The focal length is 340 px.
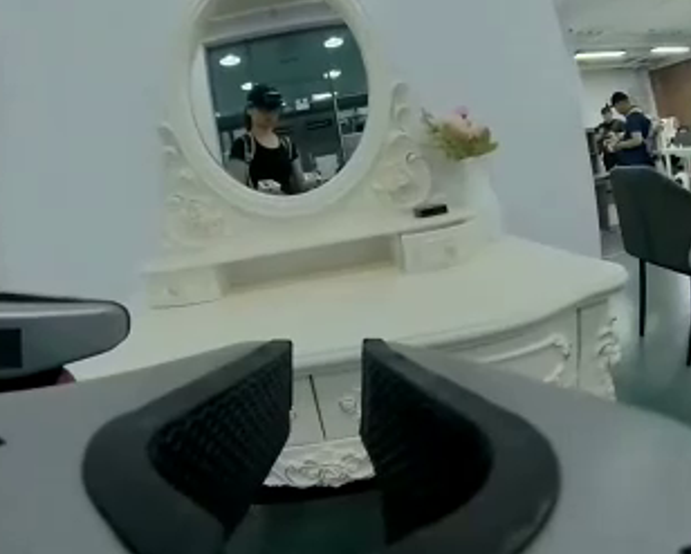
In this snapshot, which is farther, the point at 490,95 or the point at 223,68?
the point at 490,95

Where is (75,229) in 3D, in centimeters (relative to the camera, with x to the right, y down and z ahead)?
(-69.2, -8.0, 73.0)

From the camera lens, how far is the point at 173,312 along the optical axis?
2.187ft

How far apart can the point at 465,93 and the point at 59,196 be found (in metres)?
1.11

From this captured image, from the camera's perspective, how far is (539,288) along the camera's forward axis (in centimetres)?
47.7

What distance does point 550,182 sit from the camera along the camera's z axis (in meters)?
0.88

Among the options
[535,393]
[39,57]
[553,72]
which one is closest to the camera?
[535,393]

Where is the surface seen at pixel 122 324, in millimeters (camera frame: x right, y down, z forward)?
(-122, 32, 173)

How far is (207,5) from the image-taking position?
1.988ft

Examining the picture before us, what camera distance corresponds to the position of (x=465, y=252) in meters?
0.66

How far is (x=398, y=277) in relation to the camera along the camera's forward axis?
26.22 inches

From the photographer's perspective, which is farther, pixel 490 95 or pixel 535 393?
pixel 490 95

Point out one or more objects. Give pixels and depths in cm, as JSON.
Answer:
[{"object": "table", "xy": [505, 285], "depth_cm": 51.8}]

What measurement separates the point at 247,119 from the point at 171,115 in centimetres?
18.8

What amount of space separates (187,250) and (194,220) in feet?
0.24

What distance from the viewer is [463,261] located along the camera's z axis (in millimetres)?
660

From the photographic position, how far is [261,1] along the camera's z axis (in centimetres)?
64.7

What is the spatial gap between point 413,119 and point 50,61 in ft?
3.24
